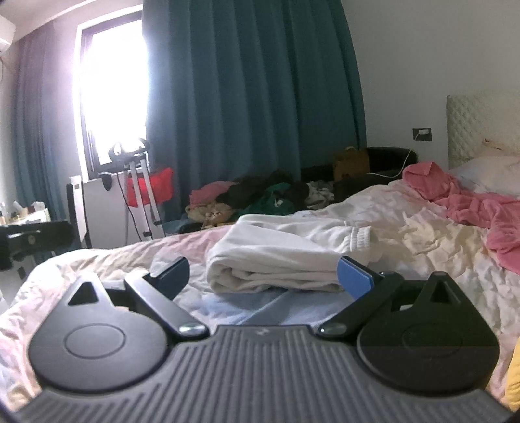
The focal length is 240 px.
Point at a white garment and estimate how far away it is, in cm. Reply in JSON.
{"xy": [264, 252], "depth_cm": 46.6}
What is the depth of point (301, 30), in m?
1.495
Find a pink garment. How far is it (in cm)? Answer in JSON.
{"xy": [204, 196], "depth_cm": 152.2}
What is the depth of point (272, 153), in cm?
168.7
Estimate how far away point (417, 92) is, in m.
1.209
